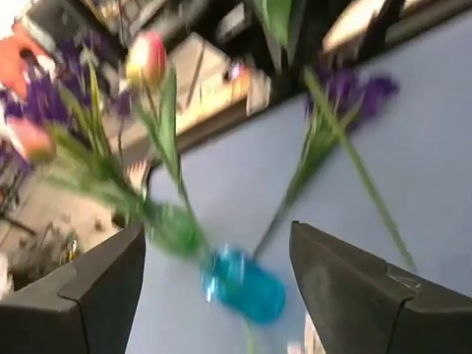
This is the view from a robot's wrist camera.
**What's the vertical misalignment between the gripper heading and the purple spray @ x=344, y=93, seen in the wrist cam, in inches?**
up 0.7 inches

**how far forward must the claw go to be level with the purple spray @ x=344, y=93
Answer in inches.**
14.1 inches

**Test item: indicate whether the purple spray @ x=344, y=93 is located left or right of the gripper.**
right

